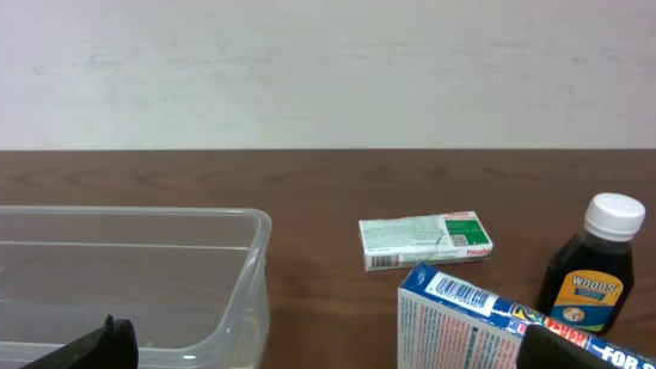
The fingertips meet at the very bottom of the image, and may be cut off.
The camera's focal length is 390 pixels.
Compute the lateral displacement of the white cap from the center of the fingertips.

Right by 0.181 meters.

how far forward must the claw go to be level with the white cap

0.149 meters.

